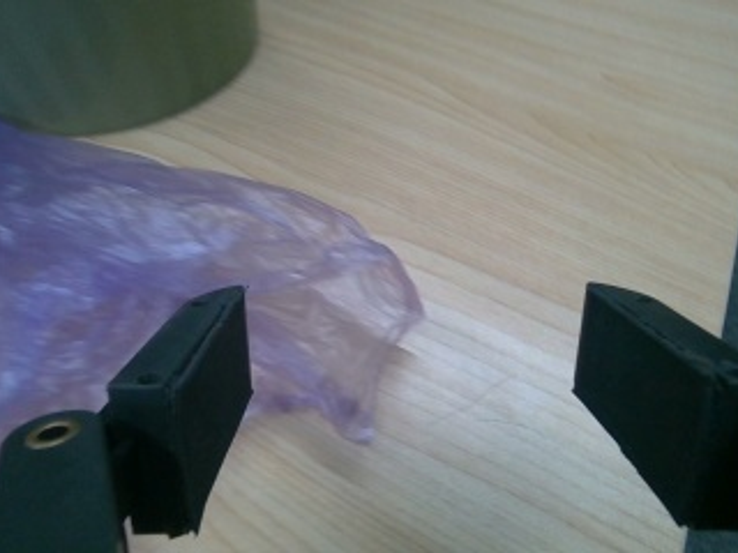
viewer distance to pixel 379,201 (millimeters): 218
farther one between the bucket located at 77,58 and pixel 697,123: pixel 697,123
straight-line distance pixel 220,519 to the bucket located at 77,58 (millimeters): 191
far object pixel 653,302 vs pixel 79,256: pixel 79,256
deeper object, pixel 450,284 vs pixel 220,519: pixel 450,284
